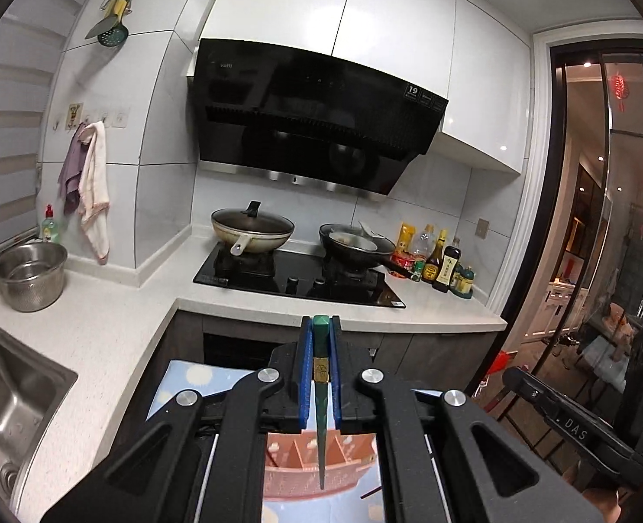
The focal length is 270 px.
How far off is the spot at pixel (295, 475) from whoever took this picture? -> About 26.0 cm.
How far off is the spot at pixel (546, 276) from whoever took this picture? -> About 177.1 cm.
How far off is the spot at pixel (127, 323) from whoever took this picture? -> About 50.7 cm.
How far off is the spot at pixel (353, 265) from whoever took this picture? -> About 103.7 cm.
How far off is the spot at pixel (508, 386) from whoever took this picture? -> About 16.3 cm.
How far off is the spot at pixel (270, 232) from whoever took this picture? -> About 91.6 cm.
